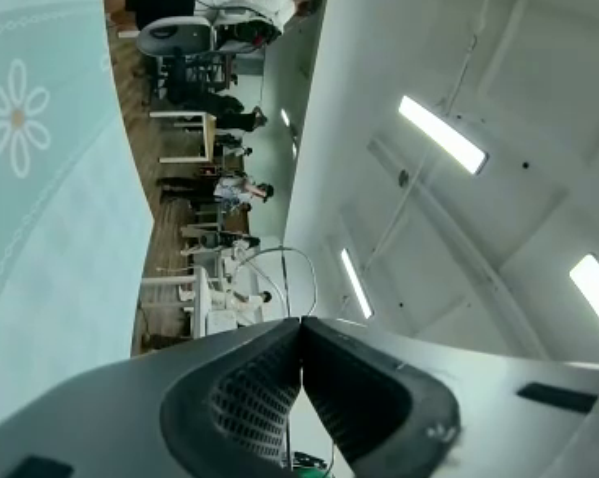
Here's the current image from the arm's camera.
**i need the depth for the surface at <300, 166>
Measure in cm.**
412.8cm

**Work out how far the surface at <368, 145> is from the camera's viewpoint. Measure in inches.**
156.6in

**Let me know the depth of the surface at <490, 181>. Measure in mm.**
2298mm

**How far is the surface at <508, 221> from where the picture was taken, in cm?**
216.6cm

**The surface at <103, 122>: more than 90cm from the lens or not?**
No

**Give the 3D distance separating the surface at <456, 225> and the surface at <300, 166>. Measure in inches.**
103.3in

